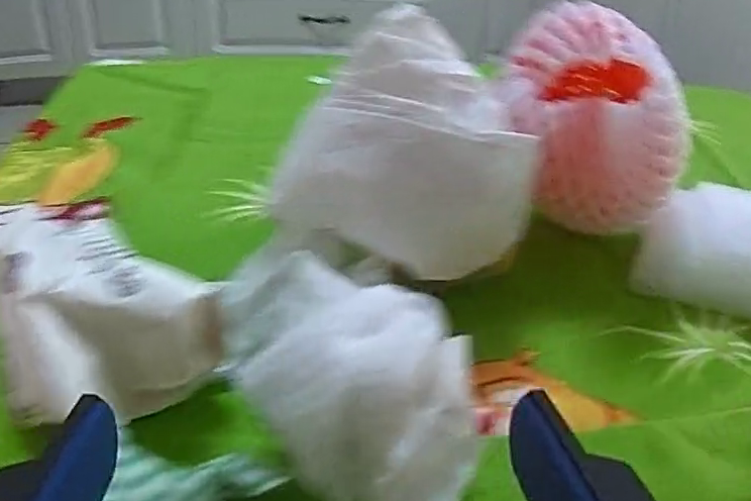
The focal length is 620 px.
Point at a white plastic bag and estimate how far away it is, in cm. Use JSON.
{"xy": [409, 160], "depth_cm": 17.6}
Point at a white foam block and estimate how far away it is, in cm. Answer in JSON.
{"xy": [734, 251], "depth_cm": 20.3}
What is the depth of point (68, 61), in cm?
171.9
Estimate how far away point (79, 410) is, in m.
0.104
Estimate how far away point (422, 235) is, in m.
0.185
